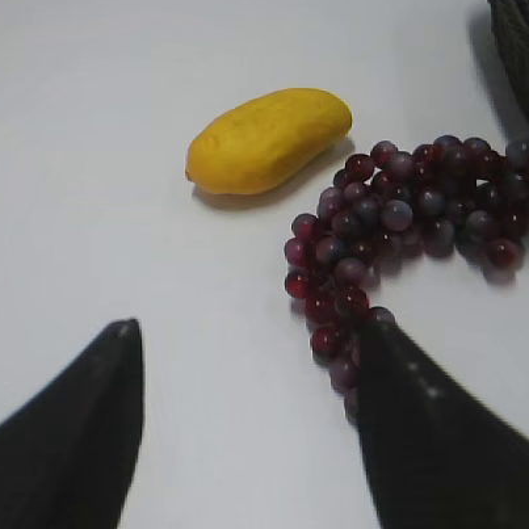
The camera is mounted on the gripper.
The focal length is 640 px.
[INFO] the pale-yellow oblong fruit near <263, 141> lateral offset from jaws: right: 0.5 inches
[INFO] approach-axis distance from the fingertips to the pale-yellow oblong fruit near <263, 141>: 13.1 inches
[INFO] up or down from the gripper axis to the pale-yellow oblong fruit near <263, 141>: down
